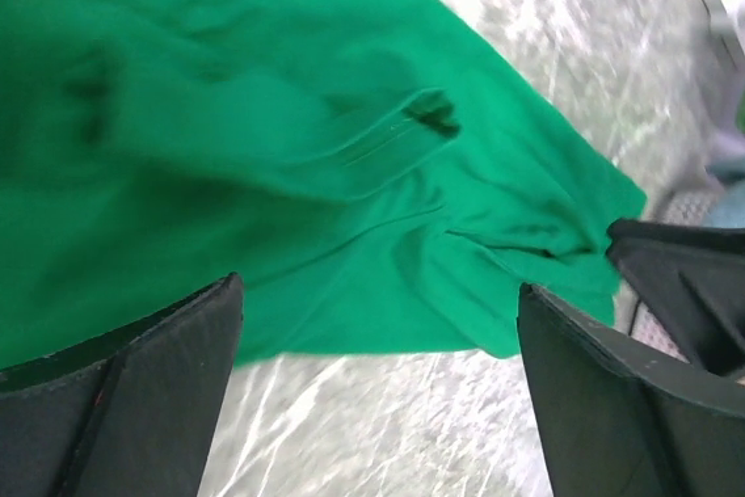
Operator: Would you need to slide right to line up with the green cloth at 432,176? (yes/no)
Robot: Yes.
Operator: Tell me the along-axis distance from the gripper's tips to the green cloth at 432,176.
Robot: 5 inches.
